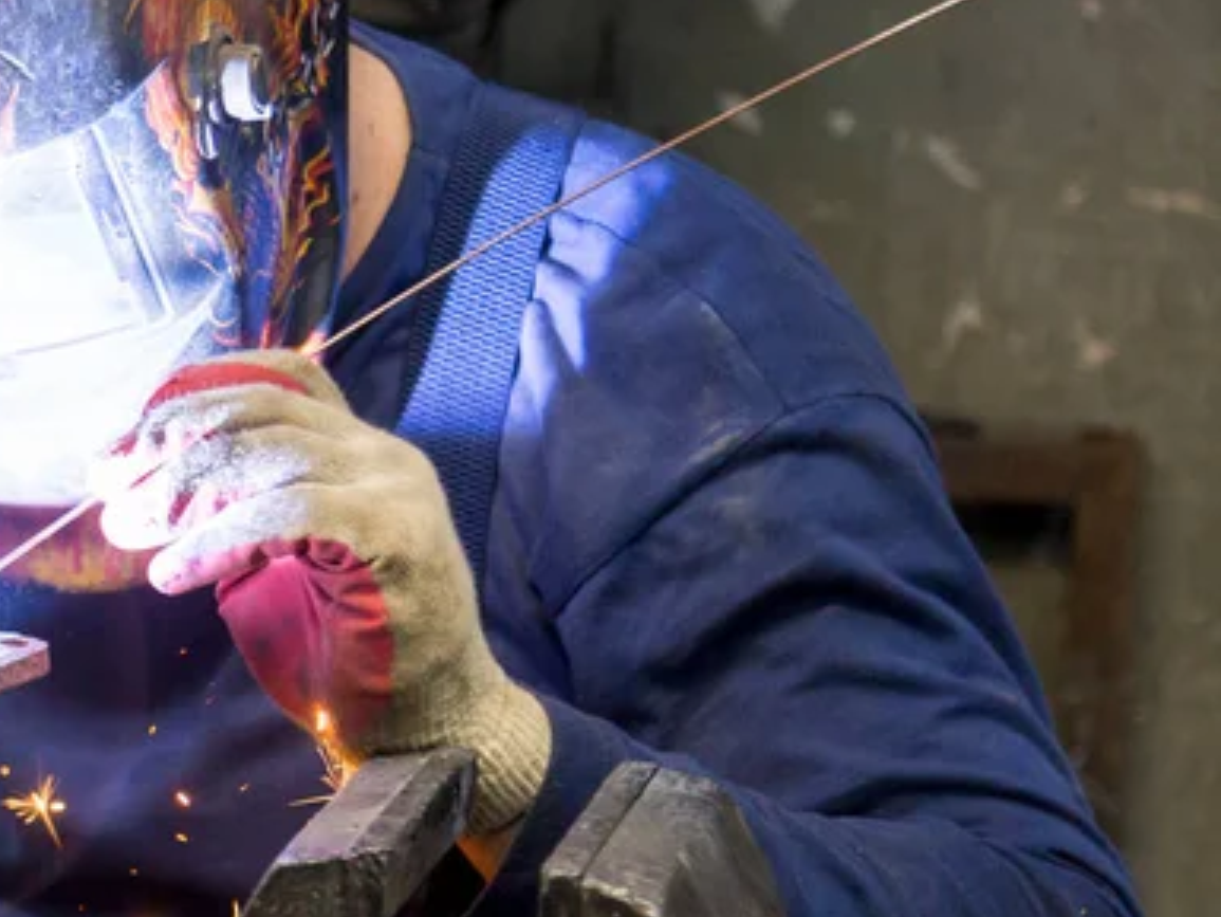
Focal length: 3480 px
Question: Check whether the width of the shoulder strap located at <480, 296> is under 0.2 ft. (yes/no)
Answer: Yes

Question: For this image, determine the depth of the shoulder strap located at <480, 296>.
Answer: Approx. 4.8 ft

